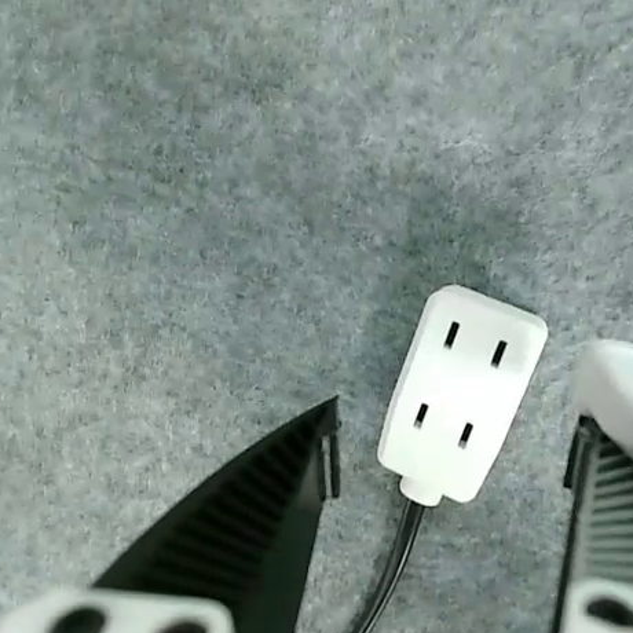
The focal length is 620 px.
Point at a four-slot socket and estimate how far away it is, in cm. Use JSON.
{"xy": [464, 392], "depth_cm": 16.5}
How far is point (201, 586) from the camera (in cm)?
8.4
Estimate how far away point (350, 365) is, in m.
0.197
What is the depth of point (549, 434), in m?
0.183
